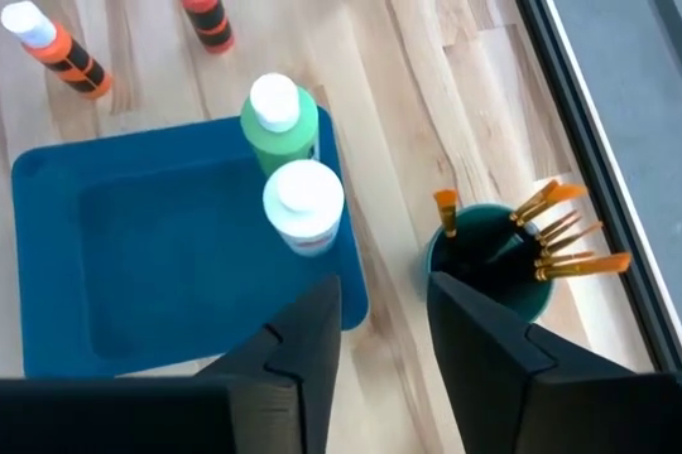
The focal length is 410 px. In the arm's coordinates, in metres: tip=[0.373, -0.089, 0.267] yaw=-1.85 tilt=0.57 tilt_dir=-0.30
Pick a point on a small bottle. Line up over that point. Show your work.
Small bottle: pixel (278, 112)
Spot straight below the gripper: (364, 306)
Error right in the picture ~ -0.052 m
Error up in the picture ~ 0.107 m
Picture right, in the arm's axes = (cos(yaw), sin(yaw)) = (cos(-1.85), sin(-1.85)) = (-0.276, -0.961)
Picture up, in the arm's axes = (-sin(yaw), cos(yaw)) = (0.961, -0.276)
Move = error right * picture right + error up * picture up = -0.052 * (-0.276, -0.961) + 0.107 * (0.961, -0.276) = (0.117, 0.020) m
Goal = tip + move = (0.373, -0.089) + (0.117, 0.020) = (0.490, -0.069) m
Length of the move = sqrt(0.117**2 + 0.020**2) = 0.119 m
Already lined up (within 0.02 m)? 0.119 >= 0.02, so no
